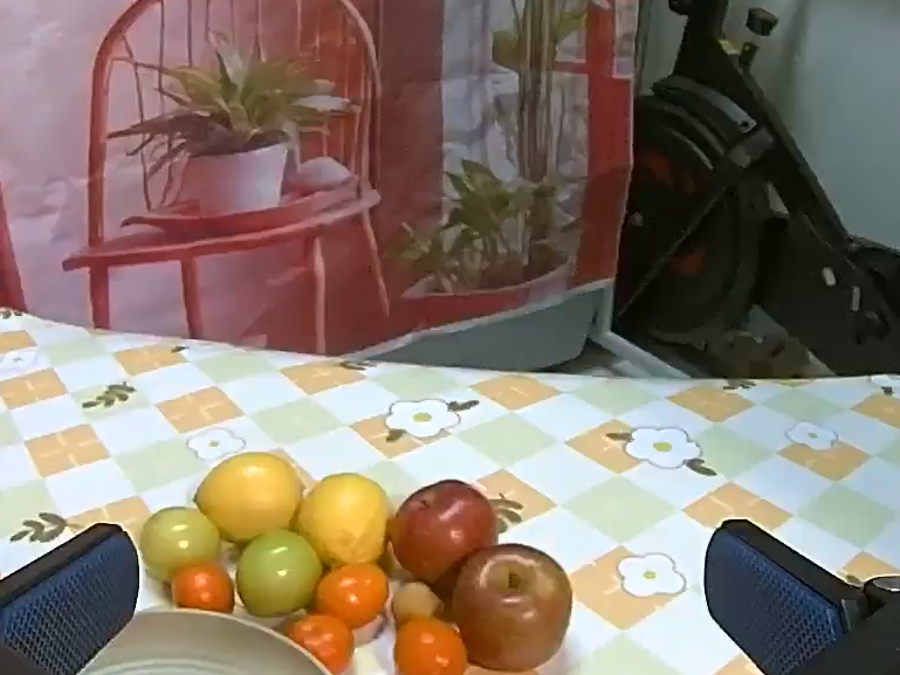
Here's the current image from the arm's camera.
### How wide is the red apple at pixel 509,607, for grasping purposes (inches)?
2

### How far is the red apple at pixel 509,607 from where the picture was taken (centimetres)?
41

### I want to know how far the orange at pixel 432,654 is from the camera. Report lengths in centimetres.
41

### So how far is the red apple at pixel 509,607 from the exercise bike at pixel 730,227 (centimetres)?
119

